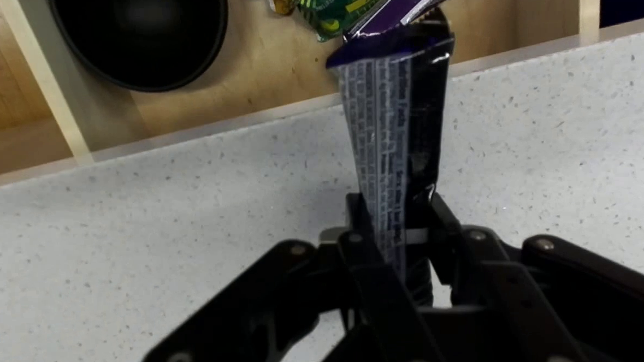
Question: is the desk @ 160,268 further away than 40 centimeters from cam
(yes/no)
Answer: No

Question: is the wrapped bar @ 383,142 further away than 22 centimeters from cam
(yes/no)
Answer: No

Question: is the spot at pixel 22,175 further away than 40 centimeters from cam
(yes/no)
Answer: No

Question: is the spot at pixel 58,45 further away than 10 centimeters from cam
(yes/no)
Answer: Yes

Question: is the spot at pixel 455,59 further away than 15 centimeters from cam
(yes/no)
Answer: Yes

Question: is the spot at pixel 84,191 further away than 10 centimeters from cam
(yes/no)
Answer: Yes

